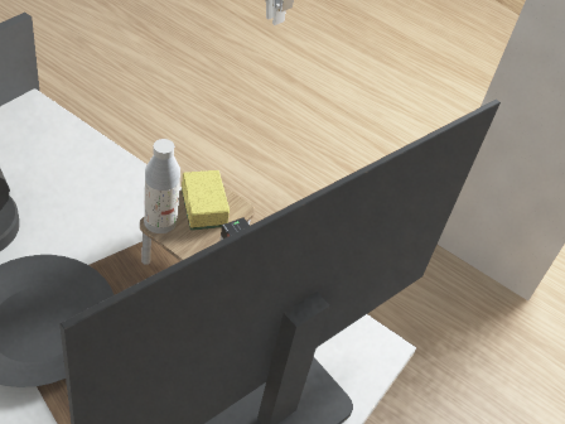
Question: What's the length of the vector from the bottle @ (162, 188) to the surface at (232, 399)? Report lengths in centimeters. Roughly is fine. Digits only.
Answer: 33

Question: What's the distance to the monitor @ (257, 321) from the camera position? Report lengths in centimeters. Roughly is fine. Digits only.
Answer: 88

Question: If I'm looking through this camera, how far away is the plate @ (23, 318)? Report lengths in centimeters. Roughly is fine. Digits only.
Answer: 117

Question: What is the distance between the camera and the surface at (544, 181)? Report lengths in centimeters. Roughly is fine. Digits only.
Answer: 203

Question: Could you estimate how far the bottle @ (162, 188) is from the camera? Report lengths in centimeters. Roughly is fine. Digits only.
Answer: 112

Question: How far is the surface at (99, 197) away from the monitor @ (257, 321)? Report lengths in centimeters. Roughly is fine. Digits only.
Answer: 59

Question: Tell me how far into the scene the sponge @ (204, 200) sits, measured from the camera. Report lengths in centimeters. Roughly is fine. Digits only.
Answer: 120

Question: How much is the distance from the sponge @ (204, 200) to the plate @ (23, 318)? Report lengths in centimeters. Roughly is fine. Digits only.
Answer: 33

